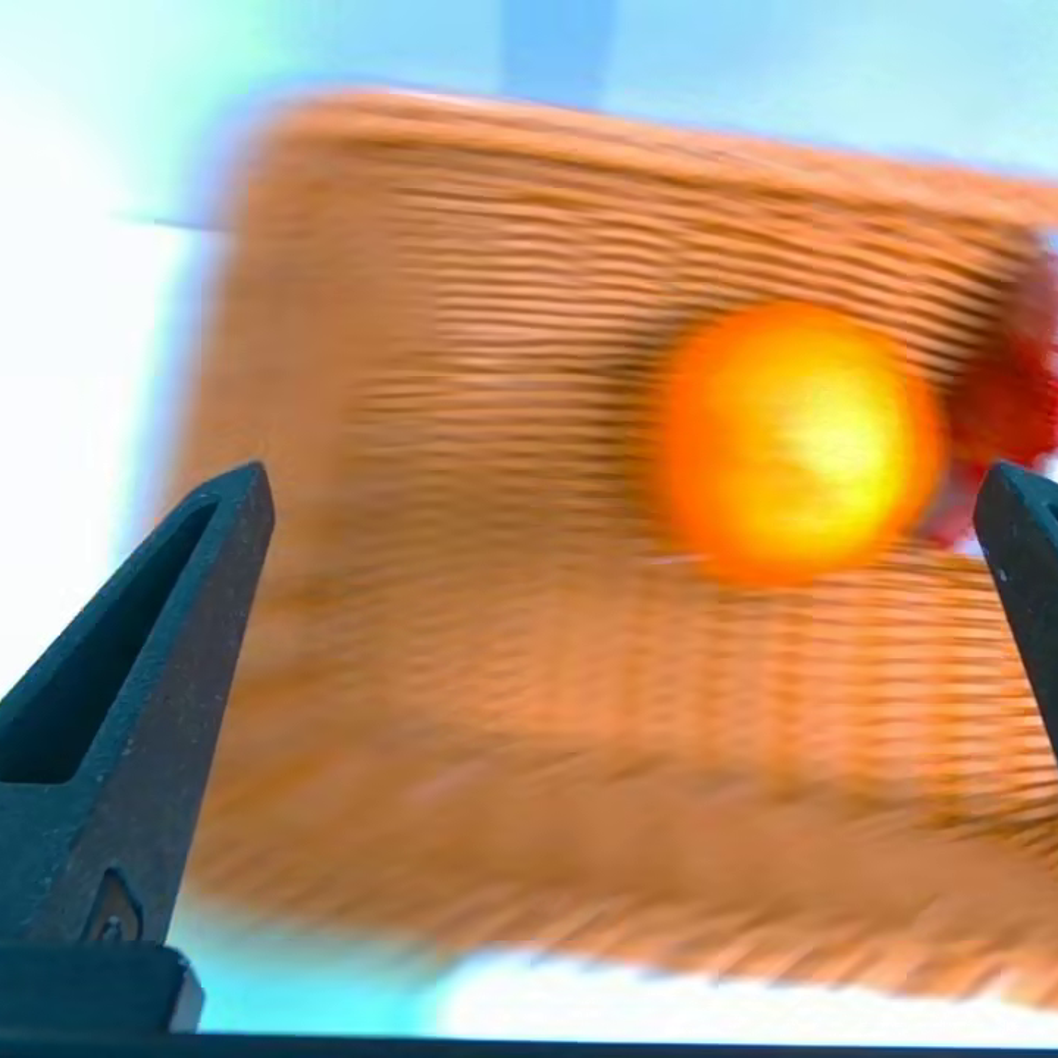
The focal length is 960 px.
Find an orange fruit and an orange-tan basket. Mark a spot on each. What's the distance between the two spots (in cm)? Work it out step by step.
Orange fruit: pixel (801, 445), depth ~ 23.4 cm
Orange-tan basket: pixel (579, 754), depth ~ 27.6 cm
Difference in the image plane ~ 10.0 cm
Depth difference = 27.6 - 23.4 = 4.2 cm
Total distance = sqrt(difference in the image plane**2 + depth difference**2) = sqrt(10.0**2 + 4.2**2) = 10.8 cm
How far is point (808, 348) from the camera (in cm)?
23.7
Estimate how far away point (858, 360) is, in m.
0.24
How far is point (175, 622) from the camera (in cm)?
8.9
